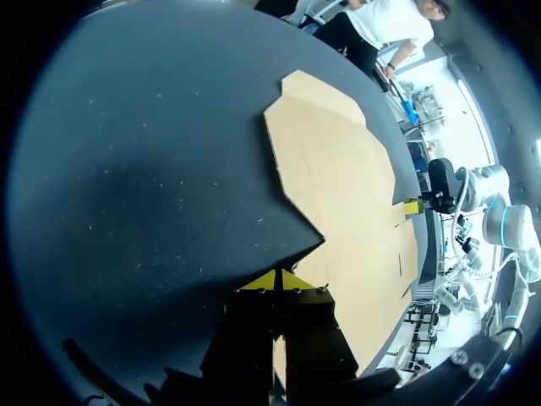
<question>Could you estimate how far the point at (197, 232) is from the camera?
A) 9 cm
B) 5 cm</question>
<answer>A</answer>
<question>Is the distance from the camera to the point at (361, 90) smaller than the distance from the camera to the point at (285, 104)?
A) No
B) Yes</question>
<answer>A</answer>
<question>Please report how much more distance separates the camera from the point at (273, 120) than from the point at (231, 255).
A) 3 cm
B) 6 cm</question>
<answer>A</answer>
<question>Give me the range from the camera to the point at (194, 321).
A) 7 cm
B) 11 cm</question>
<answer>A</answer>
<question>Using depth, how far is the point at (273, 120) from the point at (285, 104)?
A) 6 cm
B) 3 cm</question>
<answer>B</answer>
<question>From this vantage point, how far off is the point at (159, 311)?
A) 6 cm
B) 5 cm</question>
<answer>A</answer>
